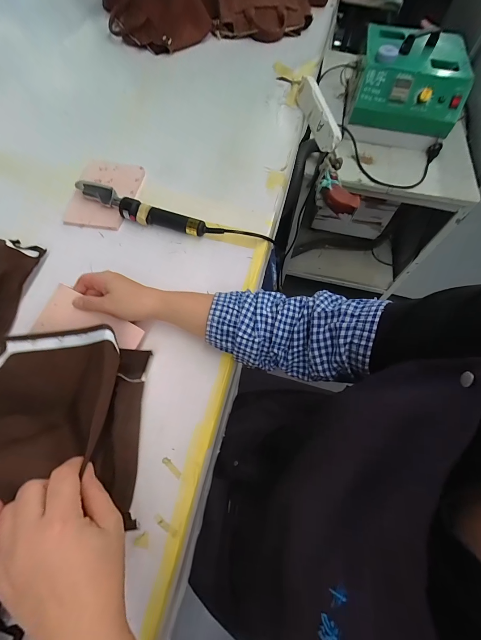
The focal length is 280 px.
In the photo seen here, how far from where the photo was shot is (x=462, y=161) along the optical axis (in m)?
0.88

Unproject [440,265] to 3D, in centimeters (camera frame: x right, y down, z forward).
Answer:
(71.4, -19.5, 101.0)

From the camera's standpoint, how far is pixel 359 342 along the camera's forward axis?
314mm

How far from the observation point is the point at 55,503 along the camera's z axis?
224mm

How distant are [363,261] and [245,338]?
3.624 feet

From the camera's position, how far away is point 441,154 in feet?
2.91

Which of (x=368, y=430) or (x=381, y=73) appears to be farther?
(x=381, y=73)

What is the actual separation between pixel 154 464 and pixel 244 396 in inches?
10.00

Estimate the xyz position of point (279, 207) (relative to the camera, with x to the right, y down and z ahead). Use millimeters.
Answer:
(85, -248, 623)

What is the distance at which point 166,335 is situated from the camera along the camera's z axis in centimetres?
41.3

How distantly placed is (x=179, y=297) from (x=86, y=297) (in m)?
0.13

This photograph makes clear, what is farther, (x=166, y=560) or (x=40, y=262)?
(x=40, y=262)

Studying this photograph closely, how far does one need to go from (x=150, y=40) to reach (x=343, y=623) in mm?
1256

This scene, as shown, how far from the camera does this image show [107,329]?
1.164 ft

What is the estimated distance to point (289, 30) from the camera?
0.92 meters

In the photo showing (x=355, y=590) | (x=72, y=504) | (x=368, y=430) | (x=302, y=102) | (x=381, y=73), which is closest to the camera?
(x=355, y=590)

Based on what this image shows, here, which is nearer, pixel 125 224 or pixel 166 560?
pixel 166 560

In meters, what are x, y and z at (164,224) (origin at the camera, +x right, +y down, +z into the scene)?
(-0.143, -0.180, 0.531)

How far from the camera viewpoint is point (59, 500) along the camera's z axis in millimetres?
225

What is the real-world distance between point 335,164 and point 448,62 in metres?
0.51

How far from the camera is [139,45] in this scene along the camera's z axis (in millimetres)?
864

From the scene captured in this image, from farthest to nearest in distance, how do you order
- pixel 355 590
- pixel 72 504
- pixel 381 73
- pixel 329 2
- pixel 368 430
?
1. pixel 329 2
2. pixel 381 73
3. pixel 368 430
4. pixel 72 504
5. pixel 355 590

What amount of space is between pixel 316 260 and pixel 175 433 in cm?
109.1
